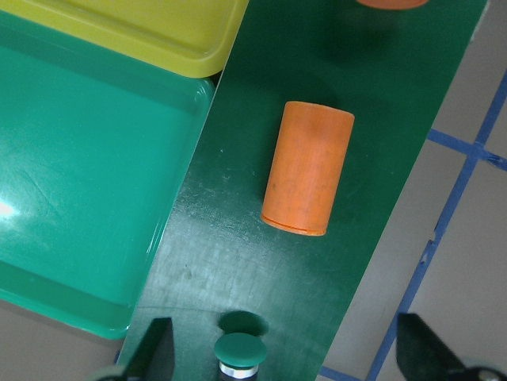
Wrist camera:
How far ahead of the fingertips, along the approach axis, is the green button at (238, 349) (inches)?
4.1 inches
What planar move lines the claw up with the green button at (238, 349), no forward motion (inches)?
left by 0.9 inches; down by 2.8 inches
